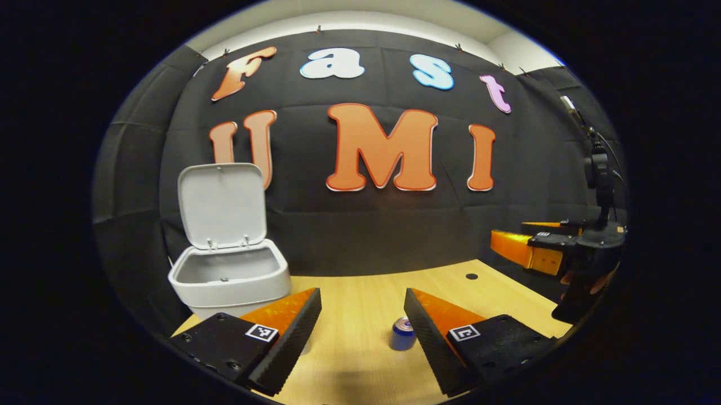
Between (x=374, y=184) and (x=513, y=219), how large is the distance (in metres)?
0.67

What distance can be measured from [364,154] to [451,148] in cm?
31.6

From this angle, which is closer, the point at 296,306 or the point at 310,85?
the point at 296,306

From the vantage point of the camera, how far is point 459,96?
0.51 m

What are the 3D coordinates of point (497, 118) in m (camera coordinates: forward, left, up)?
(0.531, -0.613, 0.439)

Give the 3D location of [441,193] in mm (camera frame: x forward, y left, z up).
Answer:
(597, -294, 46)

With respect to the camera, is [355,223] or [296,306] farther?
[355,223]

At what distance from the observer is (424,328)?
0.257 ft

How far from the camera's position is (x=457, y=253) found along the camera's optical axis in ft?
2.12

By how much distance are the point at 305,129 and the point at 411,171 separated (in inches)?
15.65

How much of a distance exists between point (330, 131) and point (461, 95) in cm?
55.7

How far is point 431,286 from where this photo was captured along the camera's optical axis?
1.759 ft

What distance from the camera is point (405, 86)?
20.44 inches

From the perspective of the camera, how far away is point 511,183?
0.59 metres

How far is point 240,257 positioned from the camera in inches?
14.77

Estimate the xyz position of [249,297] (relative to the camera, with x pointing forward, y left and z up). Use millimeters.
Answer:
(220, 183, -175)

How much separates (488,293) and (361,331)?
42.3cm

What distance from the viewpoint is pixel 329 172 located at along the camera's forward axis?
577 mm

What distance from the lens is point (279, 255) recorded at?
1.118 ft

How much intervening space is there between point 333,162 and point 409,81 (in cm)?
46.9
